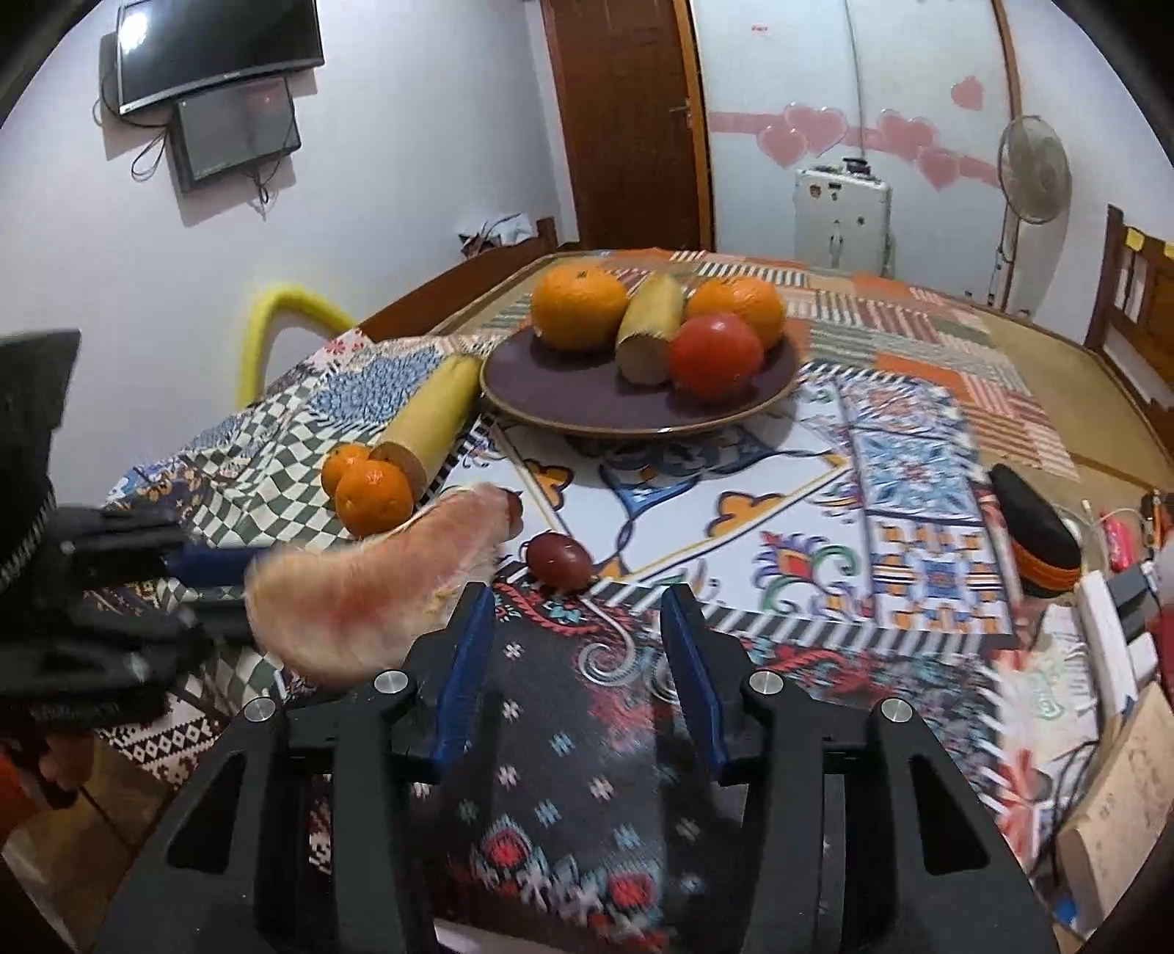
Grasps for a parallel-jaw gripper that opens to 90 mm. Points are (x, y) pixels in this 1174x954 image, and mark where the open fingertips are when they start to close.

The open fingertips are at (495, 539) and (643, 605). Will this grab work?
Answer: No

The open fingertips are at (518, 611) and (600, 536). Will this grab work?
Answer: Yes

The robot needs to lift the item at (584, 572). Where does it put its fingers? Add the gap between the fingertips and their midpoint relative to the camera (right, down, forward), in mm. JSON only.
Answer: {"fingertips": [[529, 605], [591, 540]], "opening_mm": 39, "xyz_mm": [-5, 32, 172]}

